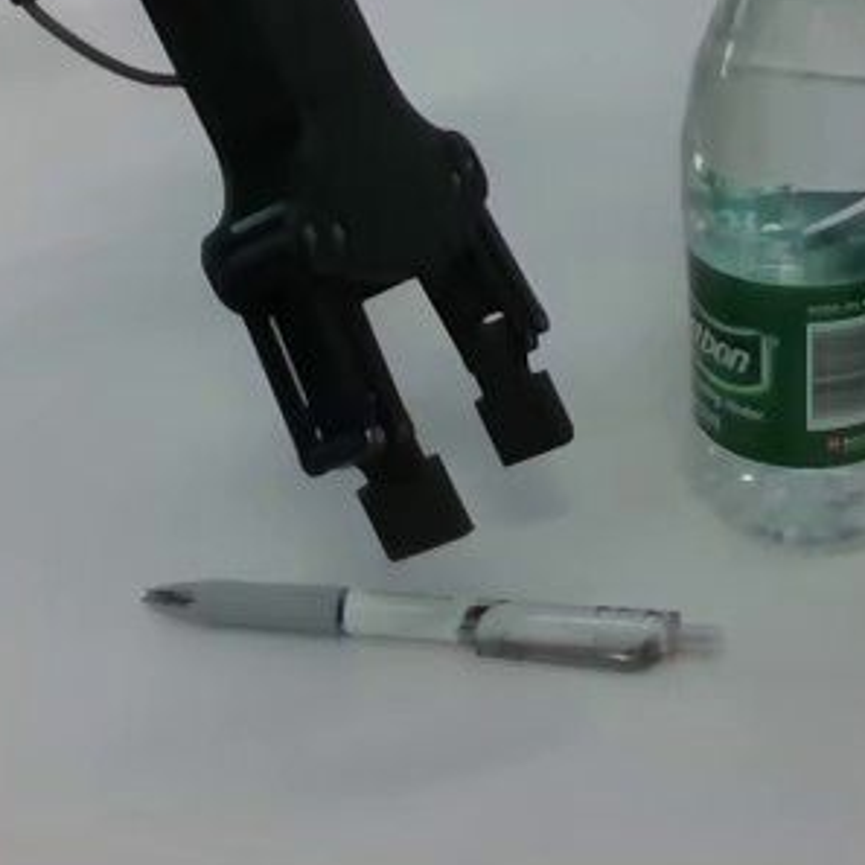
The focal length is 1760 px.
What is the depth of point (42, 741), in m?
0.426
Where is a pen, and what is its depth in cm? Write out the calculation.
Pixel: (426, 618)
Edge pixels: (144, 599), (718, 647)
Size in pixels = sqrt((718 - 144)^2 + (647 - 599)^2) = 576 px
Real size ≈ 15.0 cm
Depth = focal length * real size / size in pixels = 1760 * 15.0 / 576 = 45.8 cm
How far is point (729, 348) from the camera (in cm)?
42.7
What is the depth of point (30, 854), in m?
0.395
